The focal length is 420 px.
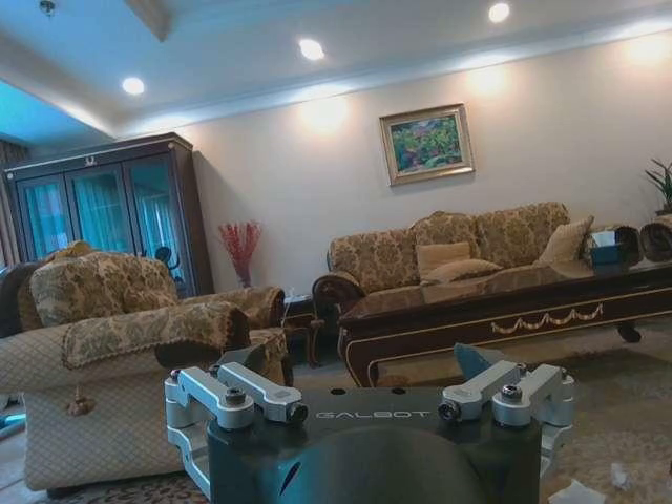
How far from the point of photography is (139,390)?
1.590 metres

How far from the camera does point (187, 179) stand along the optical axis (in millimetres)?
3782

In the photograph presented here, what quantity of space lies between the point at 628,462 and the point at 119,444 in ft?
5.827

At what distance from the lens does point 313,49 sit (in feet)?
11.478

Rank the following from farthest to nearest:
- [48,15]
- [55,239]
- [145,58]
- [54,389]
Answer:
[55,239] > [145,58] > [48,15] > [54,389]

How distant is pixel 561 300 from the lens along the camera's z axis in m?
1.689

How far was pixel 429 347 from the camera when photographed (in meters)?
1.716

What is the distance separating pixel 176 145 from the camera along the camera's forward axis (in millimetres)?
3651

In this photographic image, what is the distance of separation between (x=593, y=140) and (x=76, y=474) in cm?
447.5

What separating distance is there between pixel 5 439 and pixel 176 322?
2.115 metres

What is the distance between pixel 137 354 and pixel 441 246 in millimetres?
2628

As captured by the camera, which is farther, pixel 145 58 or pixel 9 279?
pixel 145 58

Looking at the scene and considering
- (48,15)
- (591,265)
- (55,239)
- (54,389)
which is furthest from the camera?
(55,239)

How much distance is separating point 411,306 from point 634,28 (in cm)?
390.7

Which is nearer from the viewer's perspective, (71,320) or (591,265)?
(71,320)

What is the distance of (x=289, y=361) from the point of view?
2.524 meters

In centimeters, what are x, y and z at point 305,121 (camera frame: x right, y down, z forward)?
(-31.9, -130.6, 396.3)

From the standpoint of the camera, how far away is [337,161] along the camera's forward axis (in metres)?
3.937

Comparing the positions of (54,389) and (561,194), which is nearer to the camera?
(54,389)

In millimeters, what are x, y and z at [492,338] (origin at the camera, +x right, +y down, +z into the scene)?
(640, 336, 1710)

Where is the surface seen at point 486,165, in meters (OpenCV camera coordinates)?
(1.384, -0.860, 3.854)

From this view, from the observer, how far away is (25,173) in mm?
3664

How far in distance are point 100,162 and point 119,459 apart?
288.5cm
